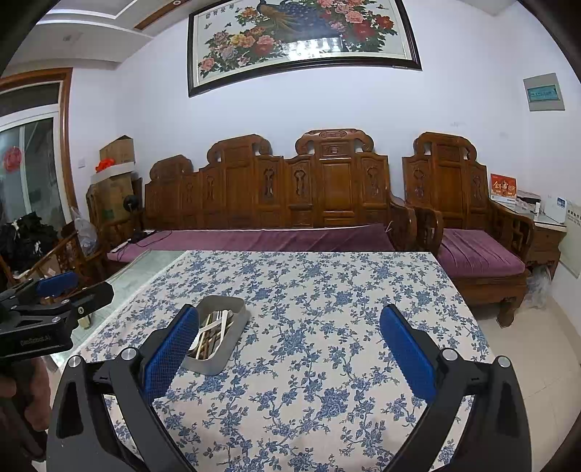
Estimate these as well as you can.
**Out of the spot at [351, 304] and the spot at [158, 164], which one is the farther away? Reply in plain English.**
Farther: the spot at [158, 164]

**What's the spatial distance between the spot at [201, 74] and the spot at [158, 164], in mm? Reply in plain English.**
Roughly 902 mm in a straight line.

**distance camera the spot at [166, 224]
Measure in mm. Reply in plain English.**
Estimated at 1807 mm.

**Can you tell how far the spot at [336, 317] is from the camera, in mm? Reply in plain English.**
Roughly 521 mm.

